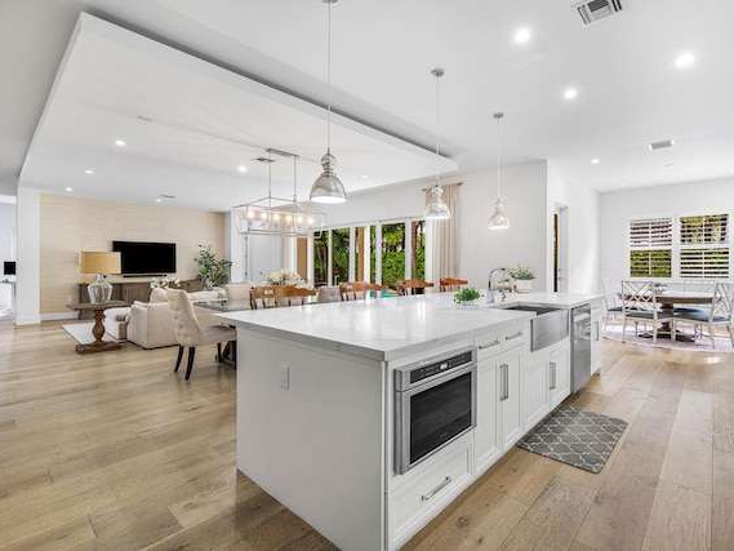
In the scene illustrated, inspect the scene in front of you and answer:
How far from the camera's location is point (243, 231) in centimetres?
571

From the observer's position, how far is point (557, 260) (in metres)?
6.78

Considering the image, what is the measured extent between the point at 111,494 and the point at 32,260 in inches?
319

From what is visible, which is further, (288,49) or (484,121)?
(484,121)

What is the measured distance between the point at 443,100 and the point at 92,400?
14.0 ft

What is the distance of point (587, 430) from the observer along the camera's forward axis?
2728 mm

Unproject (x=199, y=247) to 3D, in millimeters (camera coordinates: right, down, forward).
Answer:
(-4627, -785, 10889)

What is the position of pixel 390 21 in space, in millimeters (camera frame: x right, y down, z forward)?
(161, -1695, 2556)

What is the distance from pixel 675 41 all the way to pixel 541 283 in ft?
12.4

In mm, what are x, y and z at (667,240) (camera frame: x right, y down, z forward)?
(6146, -709, 7548)

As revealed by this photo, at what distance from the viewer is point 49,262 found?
8763 mm

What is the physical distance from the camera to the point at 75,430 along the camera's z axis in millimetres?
2885

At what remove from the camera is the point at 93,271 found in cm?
579

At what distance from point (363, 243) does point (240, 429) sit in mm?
6894

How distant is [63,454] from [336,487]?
6.55ft

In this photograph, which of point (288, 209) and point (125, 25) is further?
point (288, 209)

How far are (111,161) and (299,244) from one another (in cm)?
525

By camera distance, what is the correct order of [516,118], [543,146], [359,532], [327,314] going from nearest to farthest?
[359,532], [327,314], [516,118], [543,146]

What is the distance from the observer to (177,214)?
10.6 m

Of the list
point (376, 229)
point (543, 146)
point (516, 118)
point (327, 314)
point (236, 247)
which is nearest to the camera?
point (327, 314)

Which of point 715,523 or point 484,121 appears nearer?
point 715,523

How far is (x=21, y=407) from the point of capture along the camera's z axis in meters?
3.36

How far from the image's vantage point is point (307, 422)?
1.78 metres
